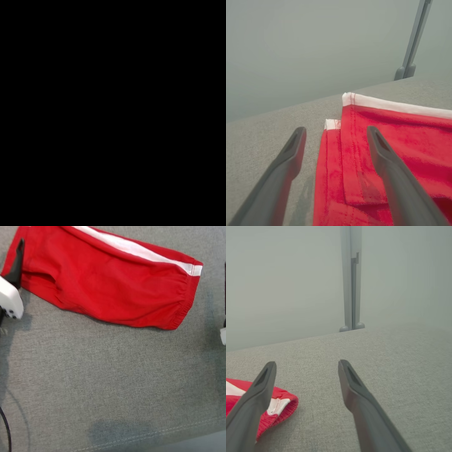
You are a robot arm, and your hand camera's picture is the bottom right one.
The surface at (375,244) and the surface at (362,248): distance, in cm? No need to be exact. Just the number.
5

How far off is the surface at (313,371) from whoever took this picture, in cm? No need to be exact. Just the number.
26

How much distance separates the camera from the surface at (381,345), in cm? No need to be exact. Just the number.
33

Distance from the surface at (369,405) to the surface at (316,349), in cm? No need to be exact. Just the number.
26

Kindly provide the distance between the surface at (381,345) and the surface at (313,371). (Unit: cm) No need to be exact. Just the number.
15

Estimate depth: the surface at (316,349). (Unit: cm) No need to be exact. Just the number.
33

distance from camera to the surface at (375,244), in cm? No need to be exact. Just the number.
54

Assess if the surface at (313,269) is at a larger distance from the camera than the surface at (369,405). Yes or no?
yes

